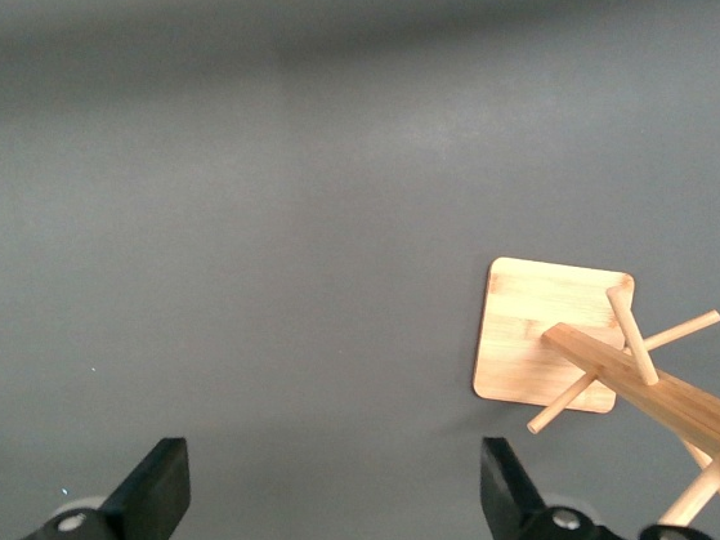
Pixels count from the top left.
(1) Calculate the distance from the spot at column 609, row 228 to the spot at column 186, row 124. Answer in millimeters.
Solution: 490 mm
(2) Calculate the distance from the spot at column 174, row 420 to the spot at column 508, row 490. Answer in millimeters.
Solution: 544 mm
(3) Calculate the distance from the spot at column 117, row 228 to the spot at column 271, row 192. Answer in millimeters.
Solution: 184 mm
